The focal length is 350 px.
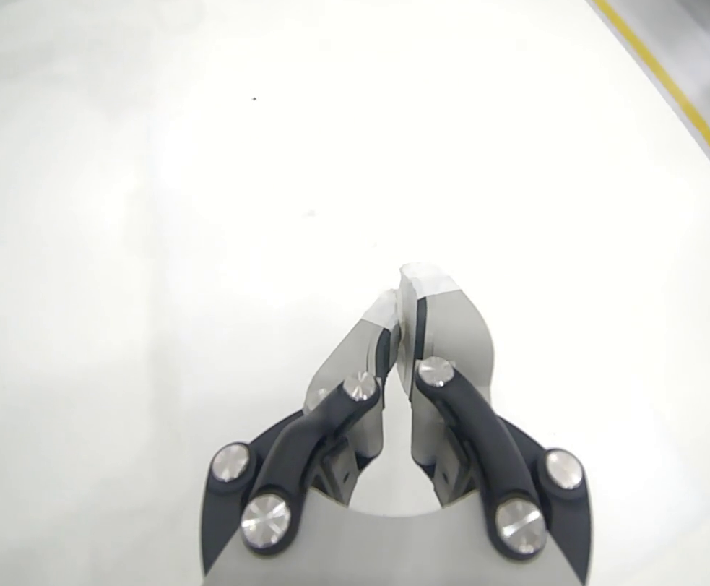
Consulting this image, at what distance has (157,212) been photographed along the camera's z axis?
0.202m

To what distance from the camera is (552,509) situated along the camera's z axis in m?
0.059

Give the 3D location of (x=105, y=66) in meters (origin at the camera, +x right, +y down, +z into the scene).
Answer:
(-0.171, -0.154, 0.228)

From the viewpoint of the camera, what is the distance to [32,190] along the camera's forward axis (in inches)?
7.87

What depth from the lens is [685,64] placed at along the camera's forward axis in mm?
1502

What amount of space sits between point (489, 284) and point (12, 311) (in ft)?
0.870

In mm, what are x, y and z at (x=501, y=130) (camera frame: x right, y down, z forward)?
(107, -120, 244)

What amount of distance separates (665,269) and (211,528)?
0.987 feet

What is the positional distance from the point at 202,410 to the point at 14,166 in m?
0.190

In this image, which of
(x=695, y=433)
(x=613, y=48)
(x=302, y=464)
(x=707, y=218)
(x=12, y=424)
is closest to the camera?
(x=302, y=464)

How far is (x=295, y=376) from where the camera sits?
0.181 meters

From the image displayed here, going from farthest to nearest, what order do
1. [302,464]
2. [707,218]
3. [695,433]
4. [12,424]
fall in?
[707,218]
[695,433]
[12,424]
[302,464]

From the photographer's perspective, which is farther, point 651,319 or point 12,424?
point 651,319

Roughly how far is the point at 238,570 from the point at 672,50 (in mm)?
2544

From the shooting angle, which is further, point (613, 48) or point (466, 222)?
point (613, 48)

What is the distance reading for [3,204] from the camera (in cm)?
19.6

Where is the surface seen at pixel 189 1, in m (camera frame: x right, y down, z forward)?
(-0.126, -0.221, 0.251)

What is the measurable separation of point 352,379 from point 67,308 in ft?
0.589

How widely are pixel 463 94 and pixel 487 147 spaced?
1.94 inches

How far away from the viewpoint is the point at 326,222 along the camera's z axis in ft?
0.682

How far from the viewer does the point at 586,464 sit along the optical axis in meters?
0.182

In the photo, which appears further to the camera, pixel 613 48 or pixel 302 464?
pixel 613 48

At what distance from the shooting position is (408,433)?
0.583 feet
